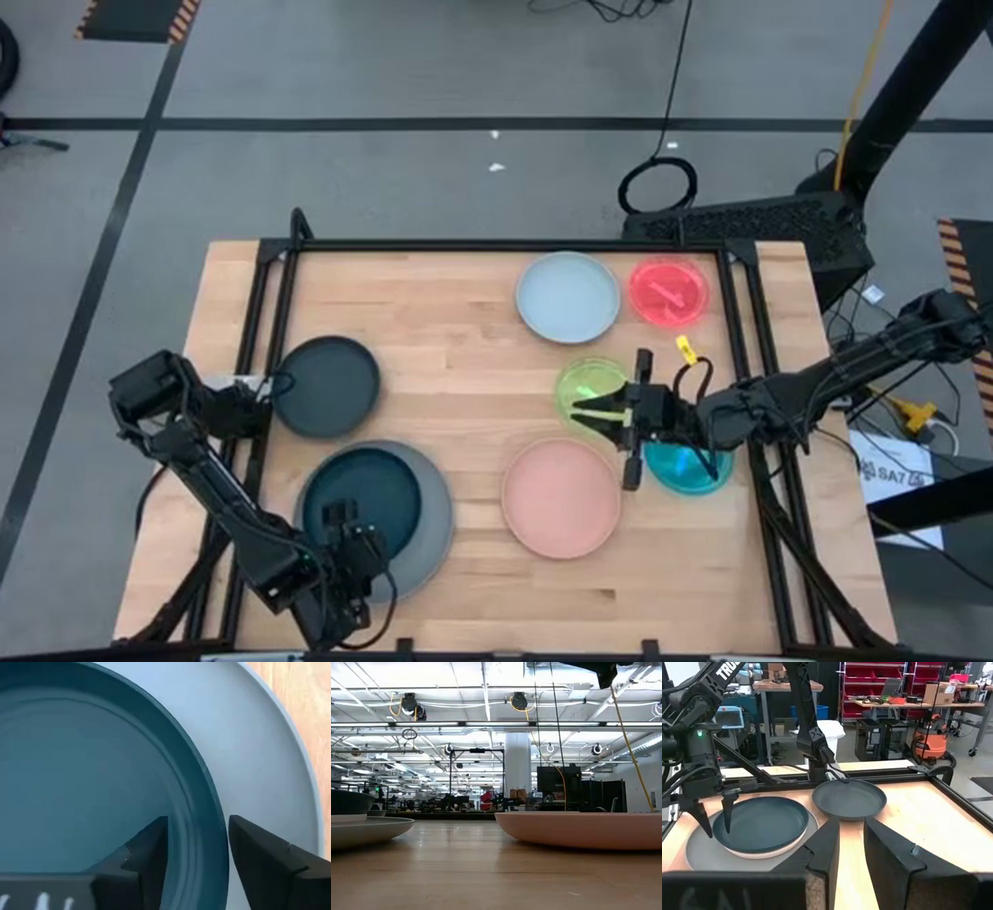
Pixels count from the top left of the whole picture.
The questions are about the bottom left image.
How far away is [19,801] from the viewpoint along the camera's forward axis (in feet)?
0.479

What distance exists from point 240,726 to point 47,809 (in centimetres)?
13.1

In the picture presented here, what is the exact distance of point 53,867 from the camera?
0.464ft

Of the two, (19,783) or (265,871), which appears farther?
(19,783)

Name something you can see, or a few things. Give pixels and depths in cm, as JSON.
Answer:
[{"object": "large grey plate", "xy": [264, 751], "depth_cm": 13.3}, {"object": "dark teal plate", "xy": [57, 765], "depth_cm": 14.4}]

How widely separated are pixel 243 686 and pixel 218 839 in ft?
0.307

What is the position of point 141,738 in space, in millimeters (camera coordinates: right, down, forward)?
(-14, -28, 136)

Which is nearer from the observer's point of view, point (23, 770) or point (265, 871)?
point (265, 871)

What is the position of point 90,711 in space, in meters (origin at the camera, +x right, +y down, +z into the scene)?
(-0.046, -0.046, 0.141)

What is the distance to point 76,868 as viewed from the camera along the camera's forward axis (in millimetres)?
140

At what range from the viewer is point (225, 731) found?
0.137m

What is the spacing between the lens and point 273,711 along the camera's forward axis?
13.3 centimetres

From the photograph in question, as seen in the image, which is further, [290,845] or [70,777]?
[70,777]

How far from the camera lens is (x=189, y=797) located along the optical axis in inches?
5.08

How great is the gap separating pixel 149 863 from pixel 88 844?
0.087 metres

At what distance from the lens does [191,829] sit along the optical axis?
0.128m

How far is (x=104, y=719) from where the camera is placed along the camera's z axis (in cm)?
13.9

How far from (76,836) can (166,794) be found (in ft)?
0.205
